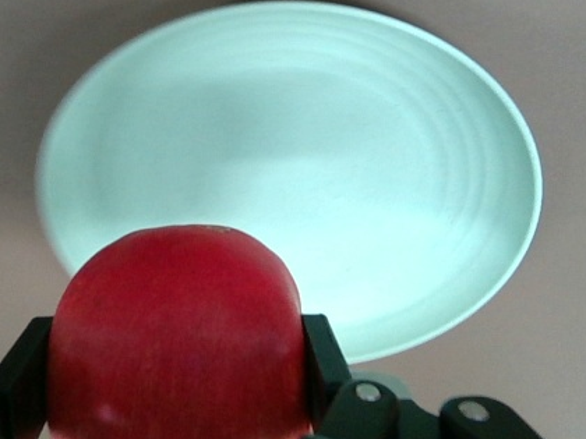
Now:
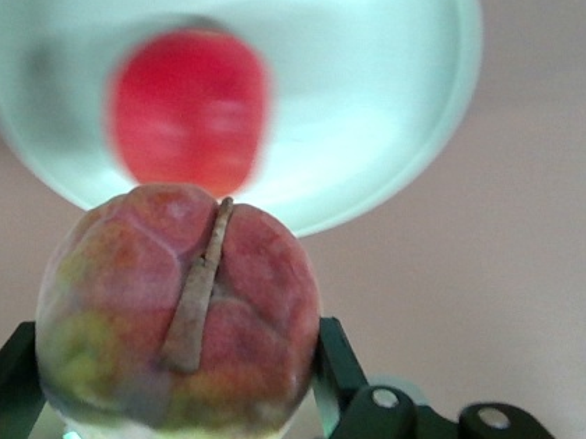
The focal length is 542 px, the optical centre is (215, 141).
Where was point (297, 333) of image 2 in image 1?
moved
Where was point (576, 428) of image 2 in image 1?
out of view
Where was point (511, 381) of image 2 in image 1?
out of view
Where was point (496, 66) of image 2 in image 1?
[545, 217]
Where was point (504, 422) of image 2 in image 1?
on the gripper
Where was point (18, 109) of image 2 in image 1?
[63, 214]
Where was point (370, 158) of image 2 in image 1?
[407, 292]
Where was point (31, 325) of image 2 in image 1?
on the gripper
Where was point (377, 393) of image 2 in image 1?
on the gripper
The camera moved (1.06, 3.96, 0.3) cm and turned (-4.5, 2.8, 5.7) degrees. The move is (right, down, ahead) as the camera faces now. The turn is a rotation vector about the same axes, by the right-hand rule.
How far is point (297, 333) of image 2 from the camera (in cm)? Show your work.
Same point in image 1: it moved, so can't triangulate
Depth by eye ~ 12.5 cm
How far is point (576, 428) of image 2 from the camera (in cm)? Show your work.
Same point in image 1: out of view, so can't triangulate
Depth by eye ~ 59.2 cm
